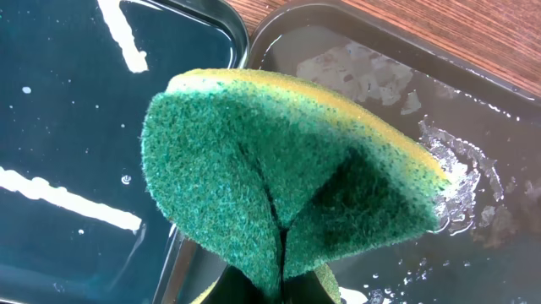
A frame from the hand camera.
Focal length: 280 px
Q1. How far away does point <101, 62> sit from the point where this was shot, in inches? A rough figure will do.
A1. 7 in

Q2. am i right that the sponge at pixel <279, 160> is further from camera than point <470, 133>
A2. No

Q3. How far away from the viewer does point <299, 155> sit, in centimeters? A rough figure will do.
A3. 7 cm

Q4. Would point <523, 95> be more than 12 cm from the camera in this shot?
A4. Yes

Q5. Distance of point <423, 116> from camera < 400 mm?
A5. Yes

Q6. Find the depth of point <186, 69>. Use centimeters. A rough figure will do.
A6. 18 cm

